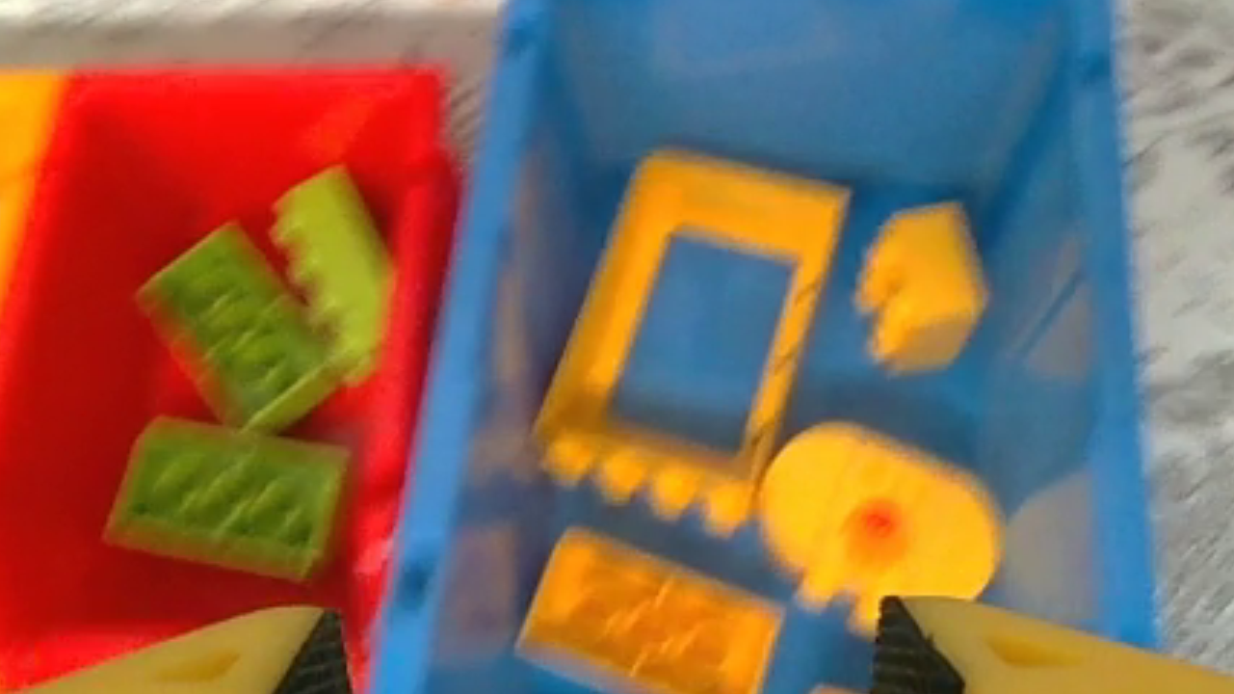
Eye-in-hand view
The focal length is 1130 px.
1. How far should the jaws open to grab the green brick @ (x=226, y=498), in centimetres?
I'd estimate 3.7 cm.
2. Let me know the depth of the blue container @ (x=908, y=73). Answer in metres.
Close to 0.320 m.
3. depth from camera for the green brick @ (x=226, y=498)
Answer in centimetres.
It's 33.6 cm away.
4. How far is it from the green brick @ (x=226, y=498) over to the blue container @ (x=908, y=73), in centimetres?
I'd say 23.5 cm.
